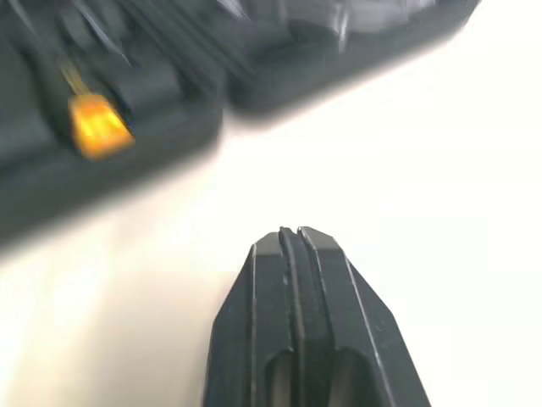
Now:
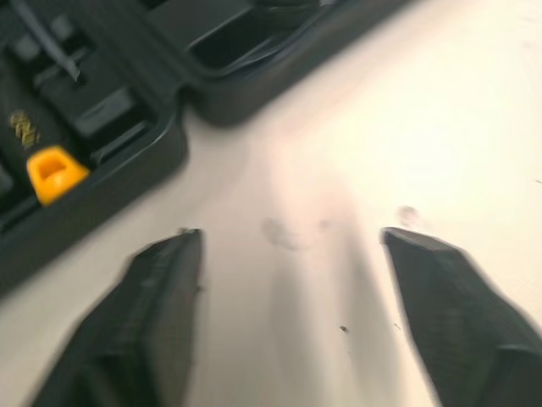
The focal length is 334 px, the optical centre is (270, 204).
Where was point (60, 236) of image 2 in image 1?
[78, 184]
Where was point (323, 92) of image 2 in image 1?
[339, 112]
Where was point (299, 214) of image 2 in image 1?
[308, 209]
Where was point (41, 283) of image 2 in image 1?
[40, 235]
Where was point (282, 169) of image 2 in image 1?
[296, 168]
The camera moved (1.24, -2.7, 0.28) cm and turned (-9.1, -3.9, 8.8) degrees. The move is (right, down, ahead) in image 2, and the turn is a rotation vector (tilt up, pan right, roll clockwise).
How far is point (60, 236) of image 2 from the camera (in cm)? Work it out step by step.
In image 1: (78, 184)
Lens distortion: small
Without the rotation = (78, 184) rotated by (9.1, 3.9, -8.8) degrees = (100, 159)
Disparity in y = 159 - 236 = -77 px
Pixels from centre = 159 - 204 = -45 px
Depth = (focal length * move down - pixels from centre * move ahead) / disparity = (334 * (-2.7) - (-45) * 0.28) / (-77) = (-901.8 - (-12.6)) / (-77) = -889.2 / (-77) = 11.5 cm
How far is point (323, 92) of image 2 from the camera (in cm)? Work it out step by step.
In image 1: (339, 112)
Lens distortion: small
Without the rotation = (339, 112) rotated by (9.1, 3.9, -8.8) degrees = (348, 38)
Disparity in y = 38 - 92 = -54 px
Pixels from centre = 38 - 204 = -166 px
Depth = (focal length * move down - pixels from centre * move ahead) / disparity = (334 * (-2.7) - (-166) * 0.28) / (-54) = (-901.8 - (-46.48)) / (-54) = -855.32 / (-54) = 15.8 cm
